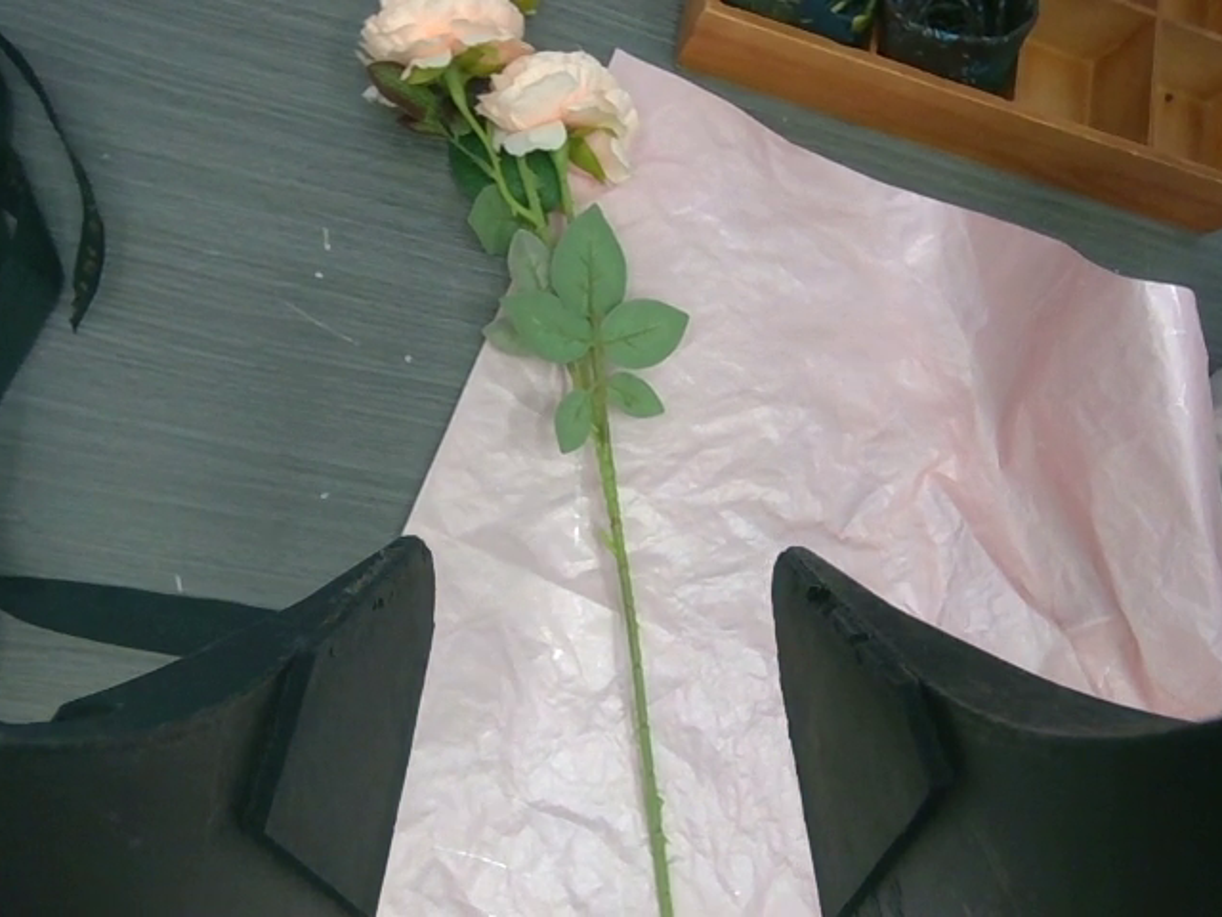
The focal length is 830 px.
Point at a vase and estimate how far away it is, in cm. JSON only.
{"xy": [953, 39], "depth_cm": 39.2}
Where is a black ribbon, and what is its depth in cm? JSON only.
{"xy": [159, 621], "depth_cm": 34.1}
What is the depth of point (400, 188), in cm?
39.0
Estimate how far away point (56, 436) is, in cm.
34.3
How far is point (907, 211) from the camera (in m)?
0.448
